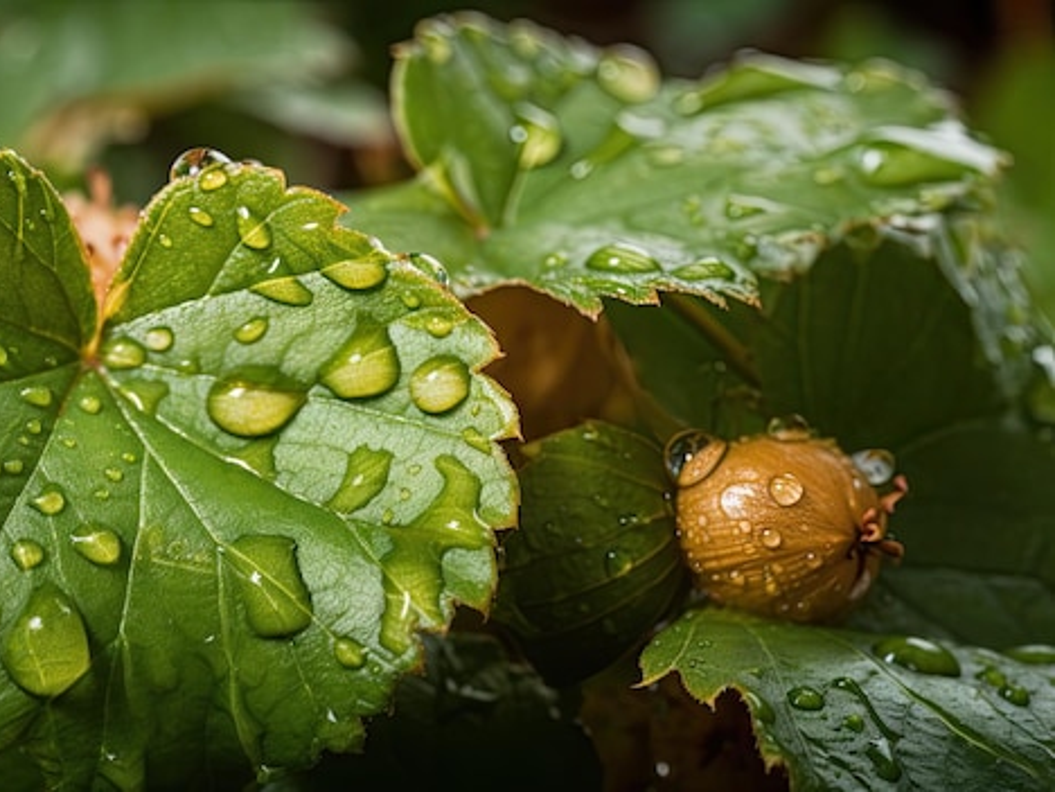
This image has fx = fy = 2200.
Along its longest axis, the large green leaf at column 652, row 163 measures 1.9 inches.
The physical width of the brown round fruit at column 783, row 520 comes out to 0.5 inches.
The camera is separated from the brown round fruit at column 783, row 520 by 5.5 inches.
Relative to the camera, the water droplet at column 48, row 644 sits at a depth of 5.2 inches.
